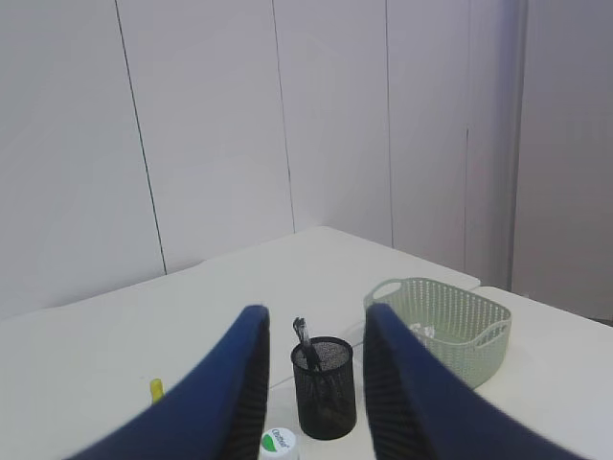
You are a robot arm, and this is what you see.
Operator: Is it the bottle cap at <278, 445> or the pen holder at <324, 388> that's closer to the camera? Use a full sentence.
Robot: Comparing the bottle cap at <278, 445> and the pen holder at <324, 388>, the smaller distance from the camera belongs to the bottle cap.
